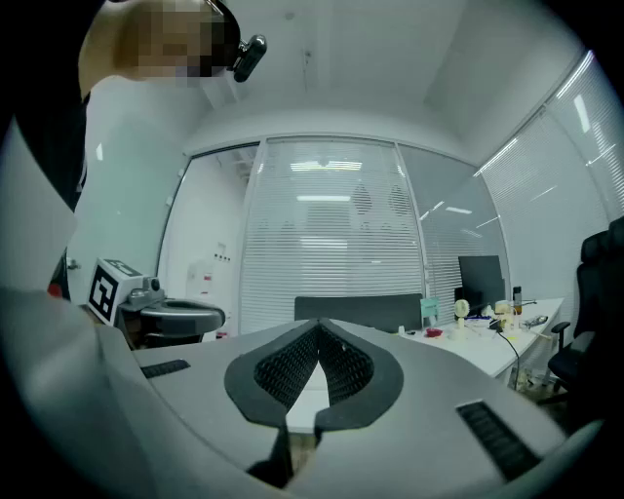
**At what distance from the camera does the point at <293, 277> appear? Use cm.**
around 92.1 centimeters

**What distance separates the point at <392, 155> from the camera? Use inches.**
around 47.2 inches

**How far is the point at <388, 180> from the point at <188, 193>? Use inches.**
around 79.3 inches

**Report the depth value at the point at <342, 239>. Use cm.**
around 98.9 centimeters

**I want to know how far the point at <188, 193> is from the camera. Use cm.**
around 125.3 centimeters

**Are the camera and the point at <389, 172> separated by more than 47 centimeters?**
yep

